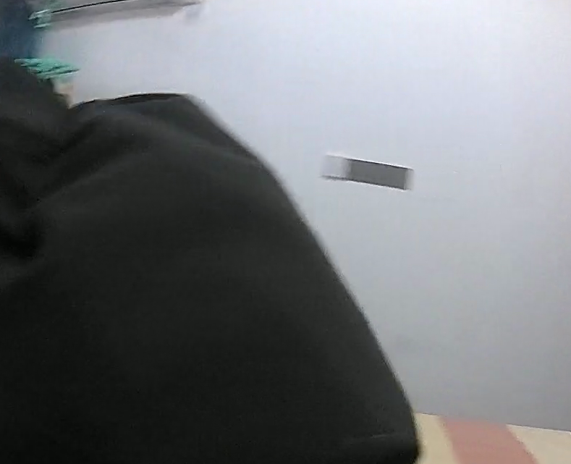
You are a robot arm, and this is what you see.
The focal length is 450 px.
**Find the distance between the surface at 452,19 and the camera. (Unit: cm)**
159.4 cm

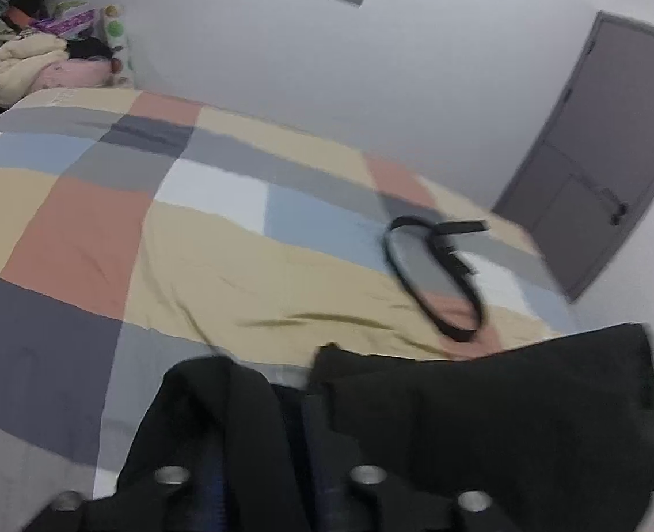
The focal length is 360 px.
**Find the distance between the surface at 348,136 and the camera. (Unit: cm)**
182.8 cm

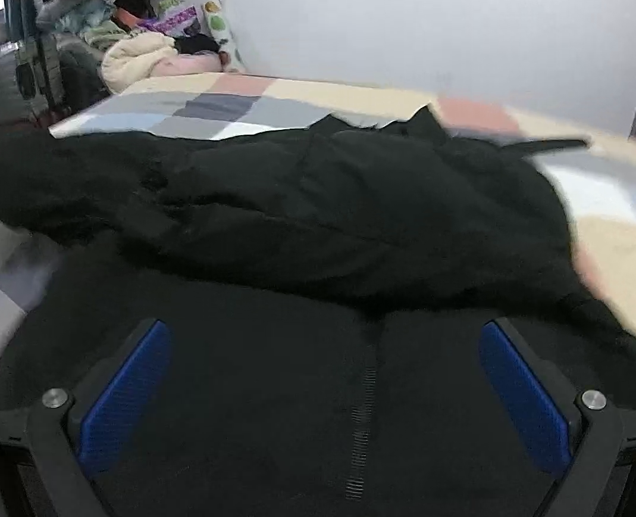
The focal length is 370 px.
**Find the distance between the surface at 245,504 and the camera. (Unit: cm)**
15.9 cm

